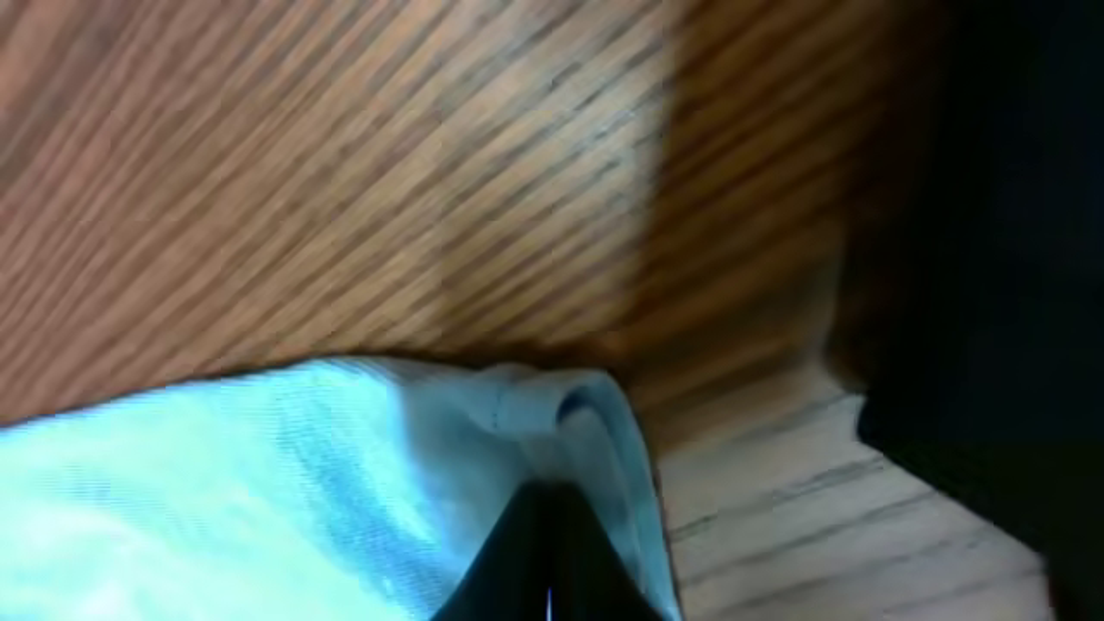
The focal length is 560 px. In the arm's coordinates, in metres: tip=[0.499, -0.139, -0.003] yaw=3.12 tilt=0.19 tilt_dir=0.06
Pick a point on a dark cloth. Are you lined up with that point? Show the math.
Dark cloth: pixel (984, 414)
Where the gripper would land: (547, 506)
Offset right in the picture ≈ 0.050 m
Offset up in the picture ≈ 0.037 m
Picture right, in the arm's axes = (cos(yaw), sin(yaw)) = (cos(3.12), sin(3.12)) = (-1.000, 0.022)
Picture up, in the arm's axes = (-sin(yaw), cos(yaw)) = (-0.022, -1.000)
Move = offset right × picture right + offset up × picture up = 0.050 × (-1.000, 0.022) + 0.037 × (-0.022, -1.000) = (-0.051, -0.036) m
Goal = tip + move = (0.499, -0.139) + (-0.051, -0.036) = (0.448, -0.175) m
Distance to move = √((-0.051)² + (-0.036)²) = 0.062 m
Lined up (within 0.02 m)? 0.062 ≥ 0.02, so no
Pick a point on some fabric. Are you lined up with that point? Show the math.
Fabric: pixel (278, 494)
Where the gripper would land: (547, 506)
Offset right in the picture ≈ -0.054 m
Offset up in the picture ≈ -0.007 m, ignoring height (the point only appears above the landing spot because of the viewpoint)
Picture right, in the arm's axes = (cos(yaw), sin(yaw)) = (cos(3.12), sin(3.12)) = (-1.000, 0.022)
Picture up, in the arm's axes = (-sin(yaw), cos(yaw)) = (-0.022, -1.000)
Move = offset right × picture right + offset up × picture up = -0.054 × (-1.000, 0.022) + (-0.007) × (-0.022, -1.000) = (0.054, 0.006) m
Goal = tip + move = (0.499, -0.139) + (0.054, 0.006) = (0.553, -0.133) m
Distance to move = √(0.054² + 0.006²) = 0.054 m
Lined up (within 0.02 m)? 0.054 ≥ 0.02, so no
